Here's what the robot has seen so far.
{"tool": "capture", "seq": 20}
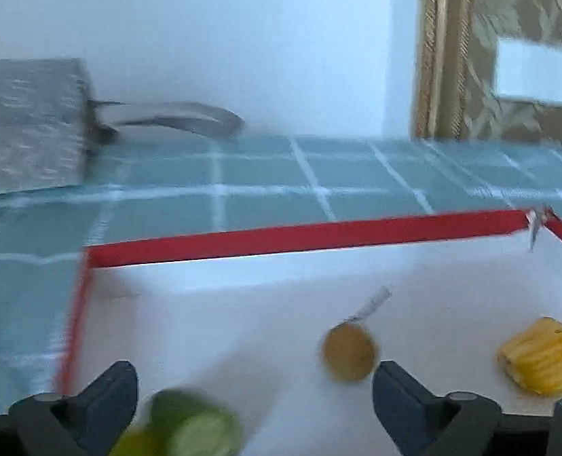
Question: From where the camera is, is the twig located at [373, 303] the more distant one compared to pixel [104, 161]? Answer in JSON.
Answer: {"result": false}

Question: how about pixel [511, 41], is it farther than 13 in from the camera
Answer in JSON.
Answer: {"result": true}

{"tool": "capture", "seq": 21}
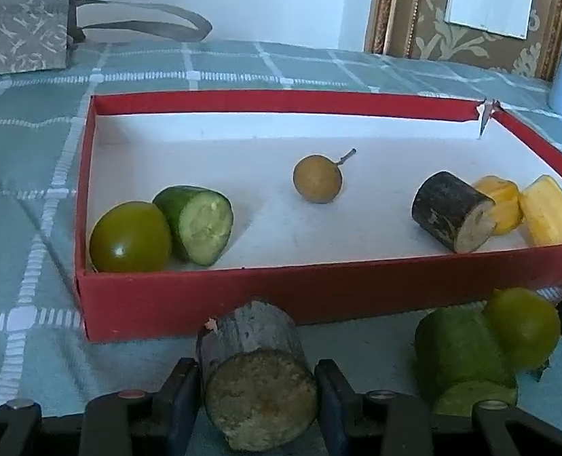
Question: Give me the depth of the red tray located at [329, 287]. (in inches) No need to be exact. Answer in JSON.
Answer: {"result_in": 8}

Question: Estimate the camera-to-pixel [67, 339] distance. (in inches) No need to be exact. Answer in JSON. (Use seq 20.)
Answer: {"result_in": 8}

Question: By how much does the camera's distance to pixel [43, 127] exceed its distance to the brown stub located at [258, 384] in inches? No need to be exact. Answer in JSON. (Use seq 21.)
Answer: {"result_in": 8}

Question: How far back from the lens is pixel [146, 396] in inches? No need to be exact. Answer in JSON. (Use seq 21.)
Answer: {"result_in": 4}

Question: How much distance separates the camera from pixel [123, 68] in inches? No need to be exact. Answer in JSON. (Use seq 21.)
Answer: {"result_in": 18}

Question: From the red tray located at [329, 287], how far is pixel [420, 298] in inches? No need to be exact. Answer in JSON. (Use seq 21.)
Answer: {"result_in": 2}

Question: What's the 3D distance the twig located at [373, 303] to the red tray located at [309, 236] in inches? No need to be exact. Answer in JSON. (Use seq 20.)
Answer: {"result_in": 2}

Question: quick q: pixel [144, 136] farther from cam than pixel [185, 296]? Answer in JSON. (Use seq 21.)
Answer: {"result": true}

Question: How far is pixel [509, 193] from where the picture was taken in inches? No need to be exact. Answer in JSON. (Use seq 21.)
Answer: {"result_in": 11}

